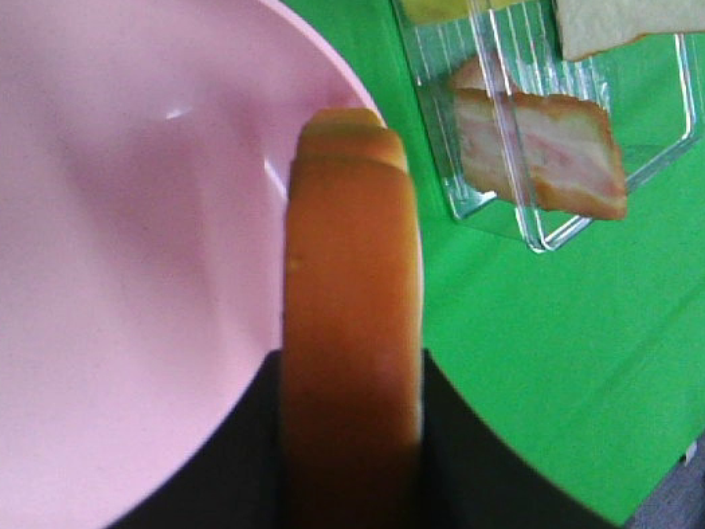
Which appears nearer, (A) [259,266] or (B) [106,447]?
(B) [106,447]

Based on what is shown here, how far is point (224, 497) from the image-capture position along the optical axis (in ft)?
0.24

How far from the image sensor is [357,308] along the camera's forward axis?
0.273 feet

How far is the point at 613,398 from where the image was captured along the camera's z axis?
0.39 meters

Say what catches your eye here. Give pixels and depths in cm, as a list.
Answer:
- crust (351, 333): 8.3 cm

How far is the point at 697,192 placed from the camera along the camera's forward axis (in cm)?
42.5

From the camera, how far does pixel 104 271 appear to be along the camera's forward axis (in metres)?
0.20

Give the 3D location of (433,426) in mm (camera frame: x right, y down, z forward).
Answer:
(11, 22, 91)

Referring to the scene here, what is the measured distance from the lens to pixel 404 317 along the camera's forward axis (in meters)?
0.08

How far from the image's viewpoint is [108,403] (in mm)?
203

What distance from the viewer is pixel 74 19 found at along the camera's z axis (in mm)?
176

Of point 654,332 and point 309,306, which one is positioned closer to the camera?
point 309,306

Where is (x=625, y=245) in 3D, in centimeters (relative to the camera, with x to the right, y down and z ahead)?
(15.4, -1.1, 38.0)

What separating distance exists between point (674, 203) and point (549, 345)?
137 millimetres

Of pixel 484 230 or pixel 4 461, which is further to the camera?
pixel 484 230

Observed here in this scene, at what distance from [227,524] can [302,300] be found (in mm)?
27

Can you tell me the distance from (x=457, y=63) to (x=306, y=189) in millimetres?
197

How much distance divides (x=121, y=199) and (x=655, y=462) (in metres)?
0.38
